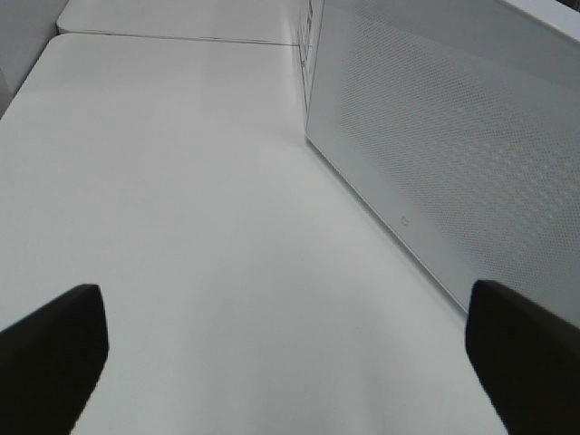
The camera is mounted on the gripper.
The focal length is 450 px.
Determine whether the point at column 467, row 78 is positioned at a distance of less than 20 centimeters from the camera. no
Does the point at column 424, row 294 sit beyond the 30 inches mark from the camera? no
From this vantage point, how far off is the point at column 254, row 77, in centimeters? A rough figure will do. It's roughly 61 centimeters from the lens.
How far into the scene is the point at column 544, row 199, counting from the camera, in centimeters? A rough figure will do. I'd say 28 centimeters.
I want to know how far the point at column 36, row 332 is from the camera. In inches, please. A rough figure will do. 4 inches from the camera.
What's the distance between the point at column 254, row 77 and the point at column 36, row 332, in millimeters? Roughly 558 millimeters.
